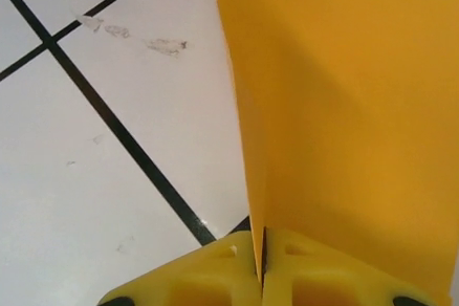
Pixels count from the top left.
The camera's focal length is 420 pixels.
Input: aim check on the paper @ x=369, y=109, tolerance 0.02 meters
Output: nope
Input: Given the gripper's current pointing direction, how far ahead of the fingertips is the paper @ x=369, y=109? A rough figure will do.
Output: 4 centimeters in the pointing direction.
